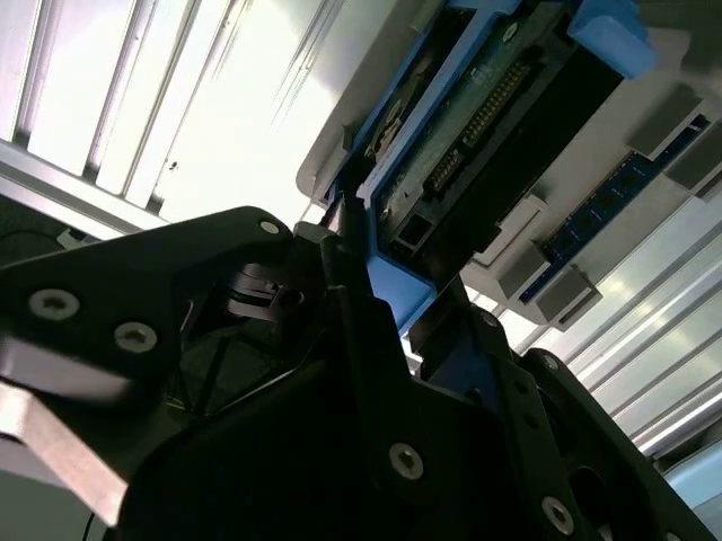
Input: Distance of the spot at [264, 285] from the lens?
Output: About 11.0 cm
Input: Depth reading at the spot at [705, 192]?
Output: About 24.5 cm
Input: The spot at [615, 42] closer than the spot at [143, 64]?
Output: Yep
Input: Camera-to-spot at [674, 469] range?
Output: About 38.4 cm
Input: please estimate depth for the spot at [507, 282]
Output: About 29.0 cm
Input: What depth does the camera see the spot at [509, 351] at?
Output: About 11.2 cm
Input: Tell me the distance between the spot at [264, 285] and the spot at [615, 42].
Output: About 9.0 cm
